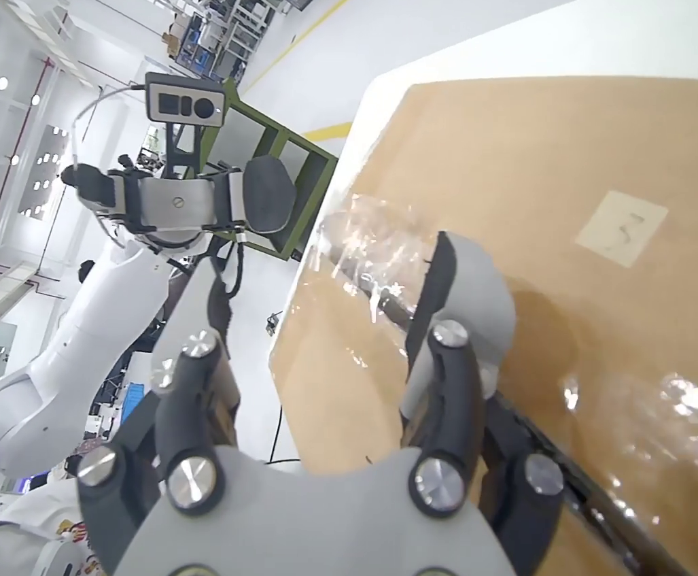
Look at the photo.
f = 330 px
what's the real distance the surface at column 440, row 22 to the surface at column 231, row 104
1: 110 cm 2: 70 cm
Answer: 1
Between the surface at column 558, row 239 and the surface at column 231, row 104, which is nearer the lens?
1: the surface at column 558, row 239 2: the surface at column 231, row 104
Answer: 1
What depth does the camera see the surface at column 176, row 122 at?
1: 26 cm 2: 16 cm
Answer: 1
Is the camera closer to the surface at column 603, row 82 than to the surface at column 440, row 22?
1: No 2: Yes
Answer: 2
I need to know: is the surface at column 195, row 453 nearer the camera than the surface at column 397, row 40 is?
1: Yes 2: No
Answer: 1
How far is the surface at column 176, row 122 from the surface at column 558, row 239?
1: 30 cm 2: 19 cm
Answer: 1
